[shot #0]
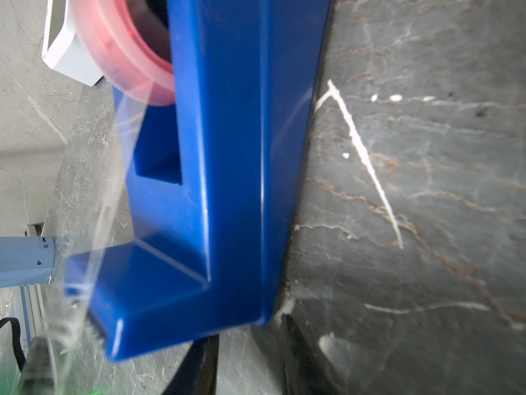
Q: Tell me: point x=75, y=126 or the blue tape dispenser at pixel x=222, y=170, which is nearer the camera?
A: the blue tape dispenser at pixel x=222, y=170
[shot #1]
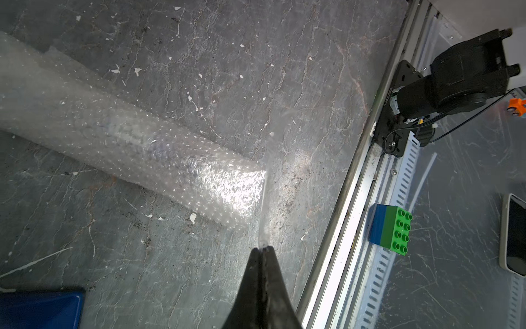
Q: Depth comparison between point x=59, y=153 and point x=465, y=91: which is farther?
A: point x=465, y=91
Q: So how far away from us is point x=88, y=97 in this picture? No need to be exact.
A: about 18cm
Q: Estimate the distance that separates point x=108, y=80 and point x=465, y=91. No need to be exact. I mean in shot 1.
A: about 49cm
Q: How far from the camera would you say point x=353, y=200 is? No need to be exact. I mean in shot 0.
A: about 9cm
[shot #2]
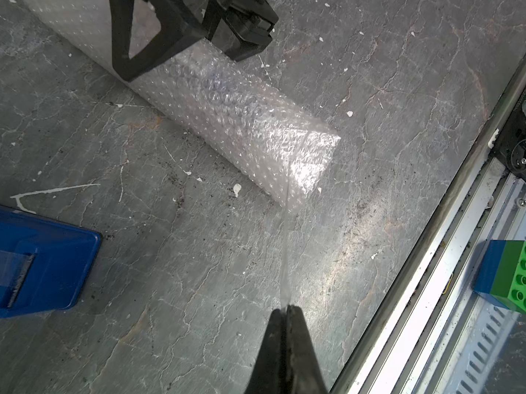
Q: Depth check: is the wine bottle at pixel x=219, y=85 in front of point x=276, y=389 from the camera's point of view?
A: no
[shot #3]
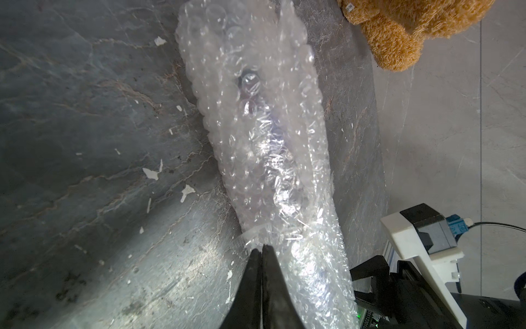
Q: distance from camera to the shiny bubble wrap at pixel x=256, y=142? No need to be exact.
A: about 9cm
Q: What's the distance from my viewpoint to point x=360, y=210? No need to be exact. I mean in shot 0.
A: about 9cm
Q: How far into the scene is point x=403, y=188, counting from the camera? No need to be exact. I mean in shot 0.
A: about 8cm
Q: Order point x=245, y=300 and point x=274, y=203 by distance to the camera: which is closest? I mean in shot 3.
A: point x=245, y=300
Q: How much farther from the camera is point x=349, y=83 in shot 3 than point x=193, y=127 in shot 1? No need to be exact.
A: 7cm
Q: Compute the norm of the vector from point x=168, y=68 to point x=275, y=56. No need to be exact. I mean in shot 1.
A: about 17cm
